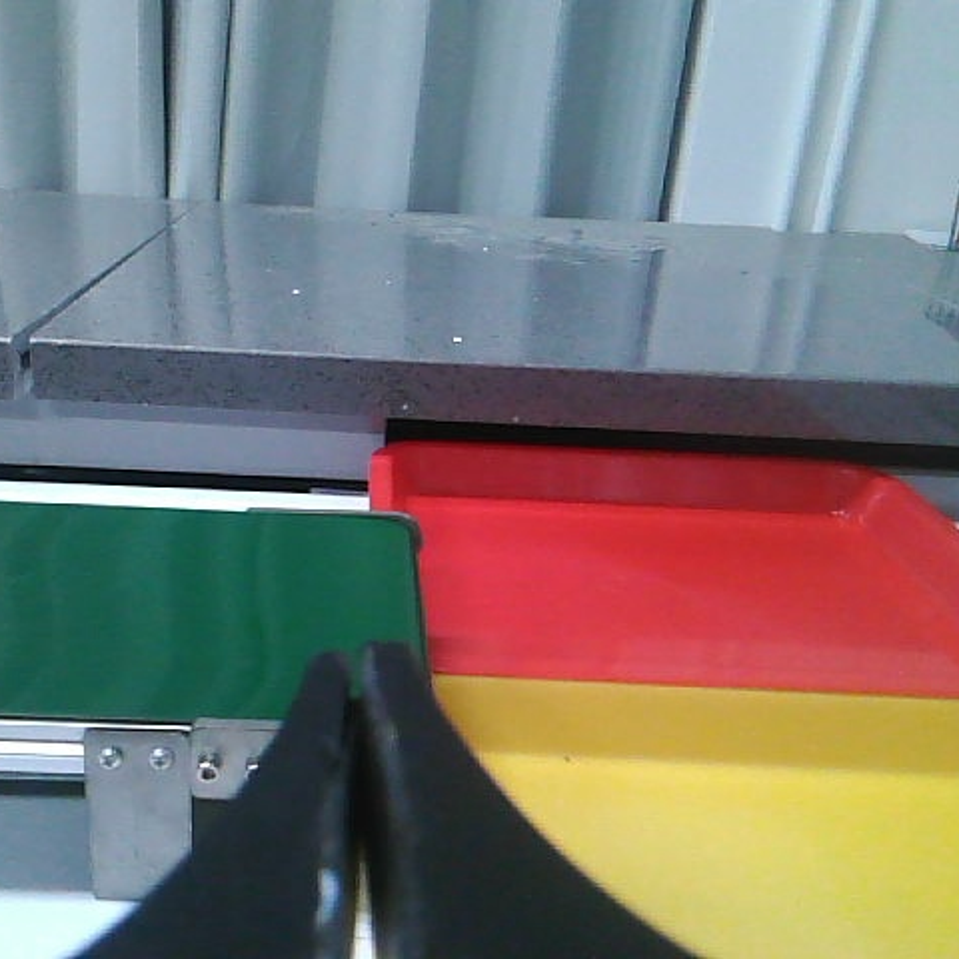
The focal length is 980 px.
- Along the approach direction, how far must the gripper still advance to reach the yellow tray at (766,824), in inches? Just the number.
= 8
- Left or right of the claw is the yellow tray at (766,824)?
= right
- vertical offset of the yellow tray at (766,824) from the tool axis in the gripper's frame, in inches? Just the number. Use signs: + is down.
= 7
